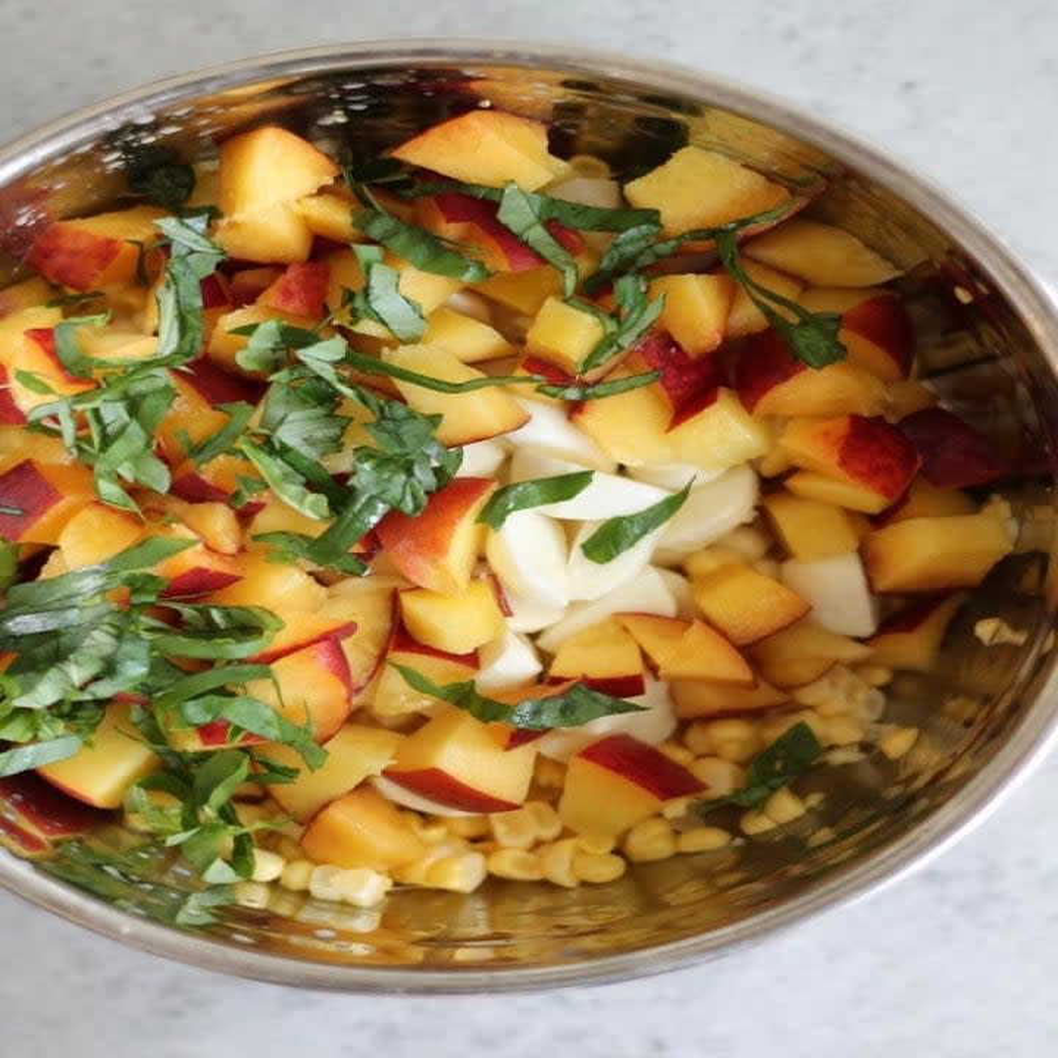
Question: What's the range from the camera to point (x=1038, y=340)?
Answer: approximately 344 millimeters

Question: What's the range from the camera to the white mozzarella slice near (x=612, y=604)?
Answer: approximately 377 millimeters

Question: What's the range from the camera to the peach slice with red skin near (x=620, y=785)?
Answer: approximately 374 millimeters

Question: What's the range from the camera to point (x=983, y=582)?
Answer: approximately 372 millimeters

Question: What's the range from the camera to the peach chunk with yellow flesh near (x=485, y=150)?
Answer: approximately 354 millimeters

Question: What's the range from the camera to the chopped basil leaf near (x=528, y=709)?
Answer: approximately 368 millimeters

